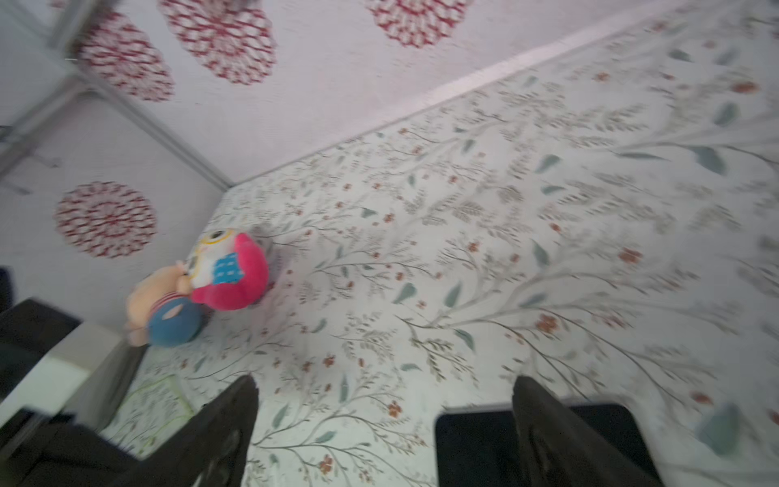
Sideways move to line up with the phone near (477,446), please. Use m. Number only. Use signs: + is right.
0.073

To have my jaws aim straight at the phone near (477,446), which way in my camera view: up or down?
down

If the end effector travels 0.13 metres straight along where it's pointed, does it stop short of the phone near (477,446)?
no

